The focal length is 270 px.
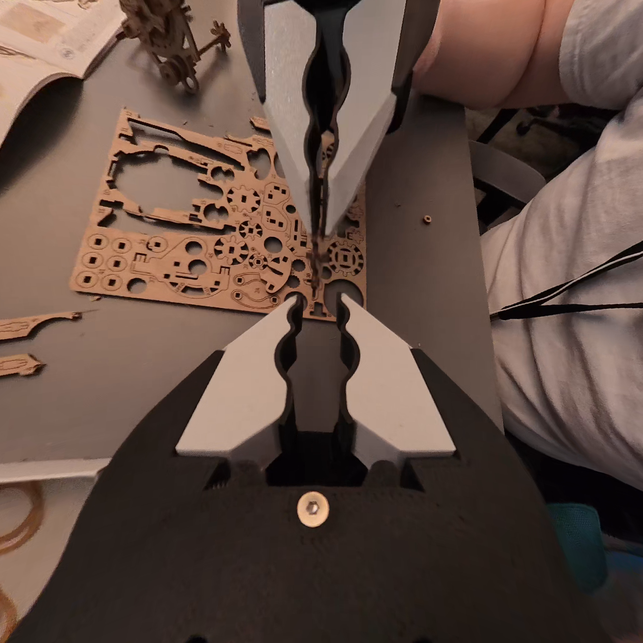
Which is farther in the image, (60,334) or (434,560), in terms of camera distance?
(60,334)

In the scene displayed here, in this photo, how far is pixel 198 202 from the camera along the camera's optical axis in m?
0.184

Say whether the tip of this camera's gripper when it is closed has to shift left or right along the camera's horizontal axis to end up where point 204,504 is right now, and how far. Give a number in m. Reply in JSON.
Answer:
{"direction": "left", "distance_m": 0.022}

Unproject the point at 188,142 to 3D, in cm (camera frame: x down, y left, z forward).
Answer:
(-13.1, 9.8, 19.8)

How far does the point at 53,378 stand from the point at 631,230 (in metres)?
0.408

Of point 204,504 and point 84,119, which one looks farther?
point 84,119

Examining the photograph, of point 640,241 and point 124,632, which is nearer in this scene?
point 124,632

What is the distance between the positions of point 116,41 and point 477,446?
0.340 m

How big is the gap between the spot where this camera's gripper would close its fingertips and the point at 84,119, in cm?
20.2

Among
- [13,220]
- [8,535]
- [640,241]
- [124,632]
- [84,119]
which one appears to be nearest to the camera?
[124,632]

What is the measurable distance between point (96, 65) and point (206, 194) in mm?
124

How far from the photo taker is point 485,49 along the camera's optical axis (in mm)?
262

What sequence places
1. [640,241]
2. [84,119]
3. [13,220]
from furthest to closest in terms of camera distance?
[640,241] → [84,119] → [13,220]

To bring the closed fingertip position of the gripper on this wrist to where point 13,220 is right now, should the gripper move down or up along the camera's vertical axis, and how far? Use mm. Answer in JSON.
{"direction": "up", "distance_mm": 43}

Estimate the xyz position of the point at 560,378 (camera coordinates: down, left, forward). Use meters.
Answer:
(0.053, -0.225, 0.254)

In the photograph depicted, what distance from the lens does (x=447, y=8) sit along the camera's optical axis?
0.789ft

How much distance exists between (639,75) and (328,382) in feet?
1.201

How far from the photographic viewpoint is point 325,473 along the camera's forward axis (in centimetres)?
14.9

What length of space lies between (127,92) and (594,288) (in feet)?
1.325

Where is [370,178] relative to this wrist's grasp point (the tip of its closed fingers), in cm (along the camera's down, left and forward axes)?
(-11.3, -4.4, 8.8)

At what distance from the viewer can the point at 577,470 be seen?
1.316ft

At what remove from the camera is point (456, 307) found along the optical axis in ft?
0.749

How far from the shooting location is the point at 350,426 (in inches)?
2.79

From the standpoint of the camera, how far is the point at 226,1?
0.817 ft

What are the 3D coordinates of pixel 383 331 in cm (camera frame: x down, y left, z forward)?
(0.4, -2.4, 10.4)

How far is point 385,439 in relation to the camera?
66 mm

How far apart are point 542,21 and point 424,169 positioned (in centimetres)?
17.8
